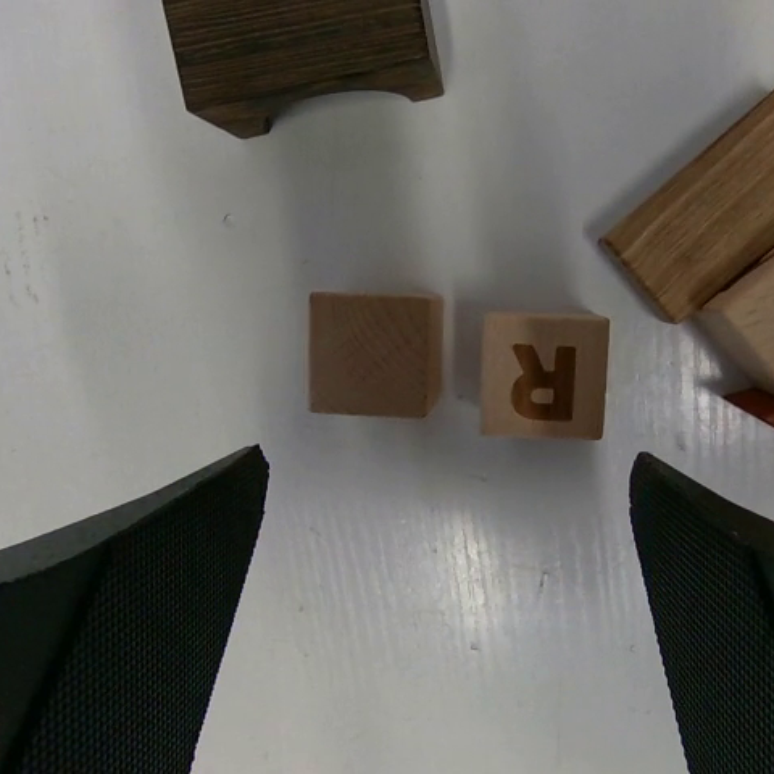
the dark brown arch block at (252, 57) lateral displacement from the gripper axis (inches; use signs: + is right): -2
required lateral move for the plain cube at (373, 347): left
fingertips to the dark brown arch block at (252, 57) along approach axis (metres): 0.07
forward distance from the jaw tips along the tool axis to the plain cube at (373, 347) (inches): 1
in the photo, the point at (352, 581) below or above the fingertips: below
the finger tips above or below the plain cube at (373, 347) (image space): below
